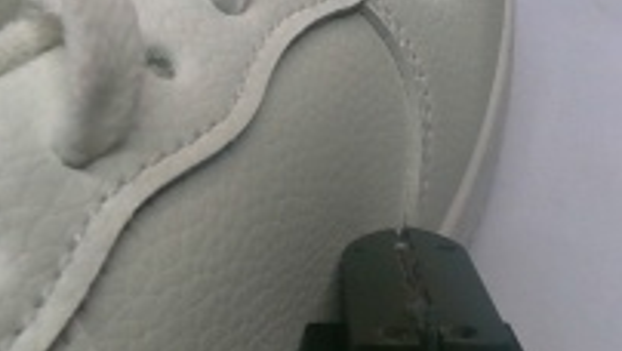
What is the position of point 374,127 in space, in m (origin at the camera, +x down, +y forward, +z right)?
(-0.008, 0.110, 0.010)

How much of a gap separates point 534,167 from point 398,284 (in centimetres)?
9.0

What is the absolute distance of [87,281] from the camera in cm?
7.0

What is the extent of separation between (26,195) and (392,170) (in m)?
0.064

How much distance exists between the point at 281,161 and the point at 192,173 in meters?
0.014

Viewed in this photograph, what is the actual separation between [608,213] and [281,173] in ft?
0.333

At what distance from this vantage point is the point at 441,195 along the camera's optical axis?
13.4 centimetres

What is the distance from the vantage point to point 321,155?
9.6 centimetres

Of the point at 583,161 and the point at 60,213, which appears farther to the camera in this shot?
the point at 583,161

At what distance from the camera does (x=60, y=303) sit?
68 mm

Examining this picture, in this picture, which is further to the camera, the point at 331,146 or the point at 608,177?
the point at 608,177

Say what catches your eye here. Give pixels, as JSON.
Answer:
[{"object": "white leather lace-up sneaker", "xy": [75, 213]}]

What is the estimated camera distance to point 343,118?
10.1cm

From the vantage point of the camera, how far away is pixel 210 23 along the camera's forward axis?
9.0cm

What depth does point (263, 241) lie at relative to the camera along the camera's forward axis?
0.087 metres

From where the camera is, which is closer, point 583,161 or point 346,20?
point 346,20

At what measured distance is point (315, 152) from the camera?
95mm

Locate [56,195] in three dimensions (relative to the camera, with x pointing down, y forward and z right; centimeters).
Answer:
(0.2, 7.0, -2.6)
